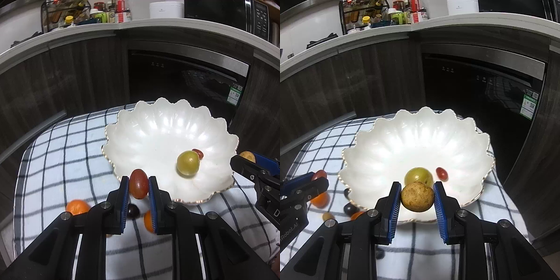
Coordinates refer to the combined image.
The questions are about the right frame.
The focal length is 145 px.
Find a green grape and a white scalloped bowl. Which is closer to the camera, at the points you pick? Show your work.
Green grape: at (418, 174), depth ≈ 22.6 cm
White scalloped bowl: at (415, 140), depth ≈ 36.0 cm
Depths: 22.6 < 36.0
Closer to the camera: green grape
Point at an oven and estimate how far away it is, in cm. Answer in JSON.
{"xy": [481, 84], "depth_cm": 43.6}
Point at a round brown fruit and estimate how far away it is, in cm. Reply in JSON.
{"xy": [418, 197], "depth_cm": 10.0}
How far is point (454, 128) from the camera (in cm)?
32.4
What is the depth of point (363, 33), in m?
0.457
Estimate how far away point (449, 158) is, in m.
0.306
